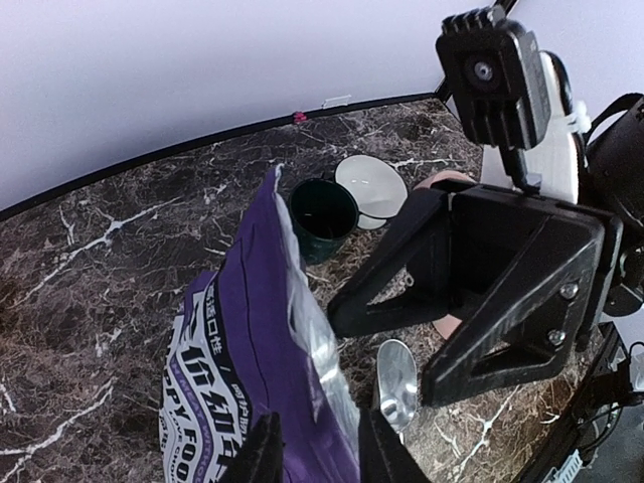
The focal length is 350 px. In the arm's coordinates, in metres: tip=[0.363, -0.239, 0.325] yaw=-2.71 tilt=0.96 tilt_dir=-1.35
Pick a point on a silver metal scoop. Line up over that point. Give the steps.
Silver metal scoop: pixel (396, 382)
Going straight down, the gripper lands at: (313, 425)
Offset right in the picture ≈ 0.170 m
Offset up in the picture ≈ 0.043 m
Picture right, in the arm's axes = (cos(yaw), sin(yaw)) = (cos(-2.71), sin(-2.71)) = (-0.908, -0.418)
Picture up, in the arm's axes = (-sin(yaw), cos(yaw)) = (0.418, -0.908)
Move = offset right * picture right + offset up * picture up = 0.170 * (-0.908, -0.418) + 0.043 * (0.418, -0.908) = (-0.136, -0.110) m
New position = tip + move = (0.363, -0.239) + (-0.136, -0.110) = (0.227, -0.349) m
Length of the move = sqrt((-0.136)^2 + (-0.110)^2) = 0.175 m
Lined up already (within 0.02 m)? 0.175 >= 0.02, so no
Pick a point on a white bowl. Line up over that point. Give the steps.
White bowl: pixel (378, 190)
Going straight down, the gripper lands at: (313, 425)
Offset right in the picture ≈ 0.173 m
Offset up in the picture ≈ 0.318 m
Picture right, in the arm's axes = (cos(yaw), sin(yaw)) = (cos(-2.71), sin(-2.71)) = (-0.908, -0.418)
Picture up, in the arm's axes = (-sin(yaw), cos(yaw)) = (0.418, -0.908)
Move = offset right * picture right + offset up * picture up = 0.173 * (-0.908, -0.418) + 0.318 * (0.418, -0.908) = (-0.024, -0.361) m
New position = tip + move = (0.363, -0.239) + (-0.024, -0.361) = (0.339, -0.600) m
Length of the move = sqrt((-0.024)^2 + (-0.361)^2) = 0.362 m
Lined up already (within 0.02 m)? 0.362 >= 0.02, so no
